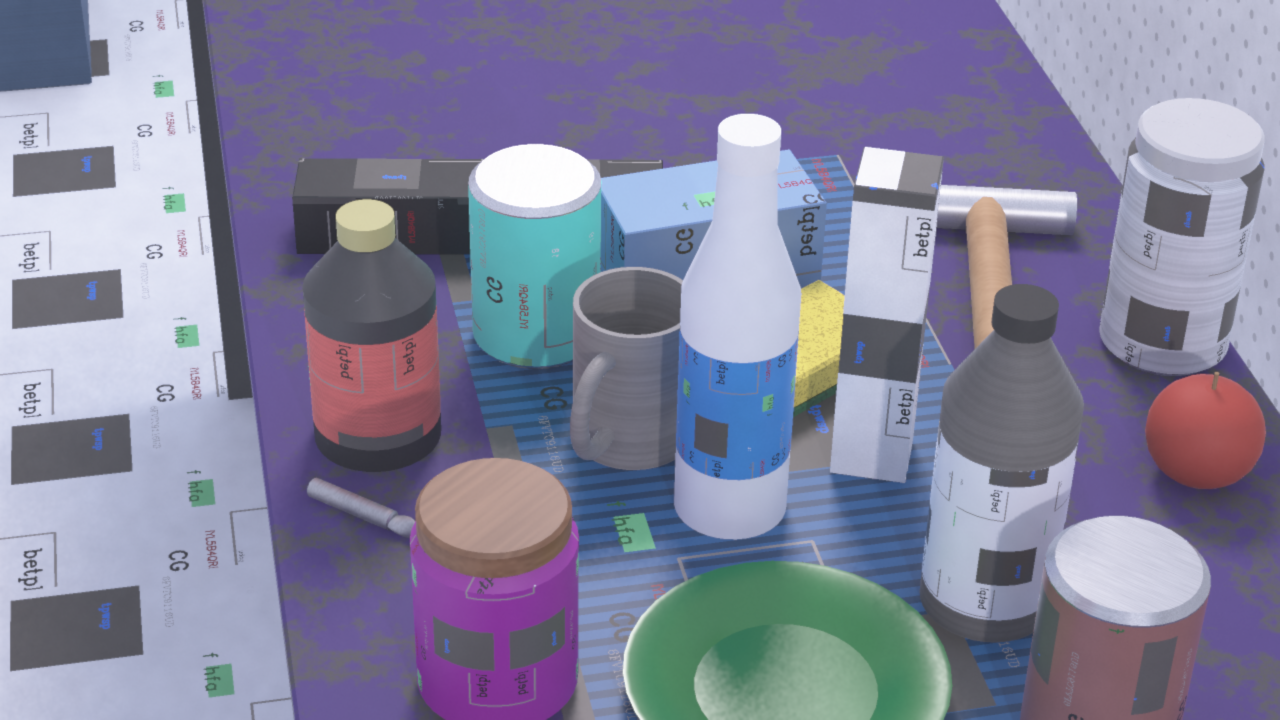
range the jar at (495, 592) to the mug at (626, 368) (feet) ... 0.7
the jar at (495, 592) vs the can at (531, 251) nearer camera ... jar
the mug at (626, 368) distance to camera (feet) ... 4.1
